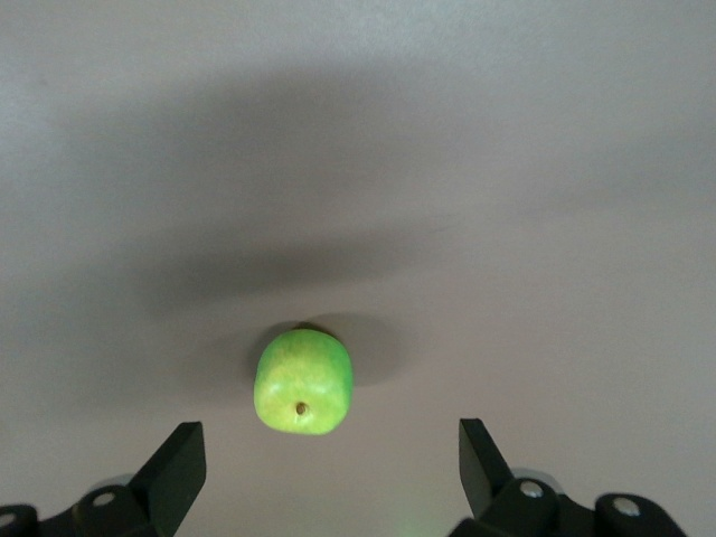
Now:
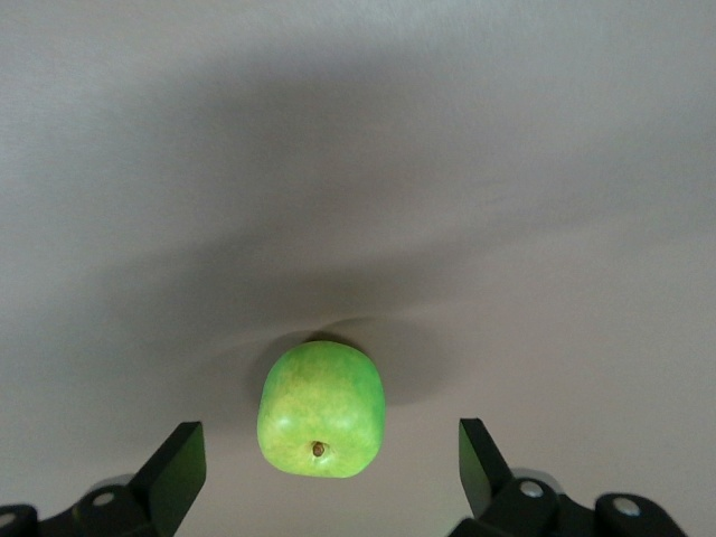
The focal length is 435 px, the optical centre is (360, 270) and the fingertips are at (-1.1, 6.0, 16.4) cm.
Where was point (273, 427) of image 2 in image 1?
[268, 389]
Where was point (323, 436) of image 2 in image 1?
[306, 398]
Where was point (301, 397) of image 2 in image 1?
[291, 367]
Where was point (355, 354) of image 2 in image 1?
[332, 339]
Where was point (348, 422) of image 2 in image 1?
[325, 387]
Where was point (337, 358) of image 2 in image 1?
[318, 341]
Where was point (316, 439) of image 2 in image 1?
[299, 399]
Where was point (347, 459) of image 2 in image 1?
[322, 417]
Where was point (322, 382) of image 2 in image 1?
[307, 356]
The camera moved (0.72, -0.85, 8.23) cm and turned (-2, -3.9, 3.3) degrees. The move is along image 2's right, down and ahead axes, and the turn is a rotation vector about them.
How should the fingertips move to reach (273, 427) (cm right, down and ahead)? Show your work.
Same point in image 1: (268, 389)
Lens distortion: small
Without the rotation = (268, 389) rotated by (2, 3.9, -3.3) degrees = (306, 376)
Disparity in y = 376 − 427 = -51 px
Pixels from centre = 376 − 270 = 106 px
Depth = (focal length × move down − pixels from centre × move ahead) / disparity = (435 × (-0.85) − 106 × 8.23) / (-51) = (-369.75 − 872.38) / (-51) = -1242.13 / (-51) = 24.4 cm
Right of the camera = (x − centre x) × depth / focal length = (273 − 360) × 24.4 / 435 = -4.9 cm
Down from the camera = (y − centre y) × depth / focal length = (427 − 270) × 24.4 / 435 = 8.8 cm
From the fingertips = (right, down, depth) − fingertips = (-4.9, 8.8, 24.4) − (-1.1, 6.0, 16.4) = (-3.8, 2.8, 8.0) cm
Between the fingers? no
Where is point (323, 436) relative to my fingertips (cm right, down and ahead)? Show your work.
Same point in image 1: (306, 398)
Lens distortion: small
Without the rotation = (306, 398) rotated by (2, 3.9, -3.3) degrees = (343, 383)
Disparity in y = 383 − 436 = -53 px
Pixels from centre = 383 − 270 = 113 px
Depth = (focal length × move down − pixels from centre × move ahead) / disparity = (435 × (-0.85) − 113 × 8.23) / (-53) = (-369.75 − 929.99) / (-53) = -1299.74 / (-53) = 24.5 cm
Right of the camera ≈ -2.1 cm
Down from the camera ≈ 9.5 cm
From the fingertips = (right, down, depth) − fingertips = (-2.1, 9.5, 24.5) − (-1.1, 6.0, 16.4) = (-1.0, 3.5, 8.1) cm
Between the fingers? no
